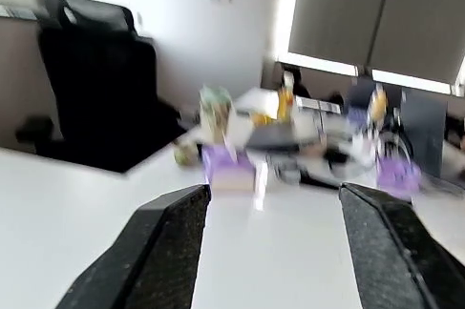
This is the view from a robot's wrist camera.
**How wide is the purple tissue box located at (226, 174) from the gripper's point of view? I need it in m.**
0.105 m

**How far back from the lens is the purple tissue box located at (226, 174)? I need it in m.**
0.580 m

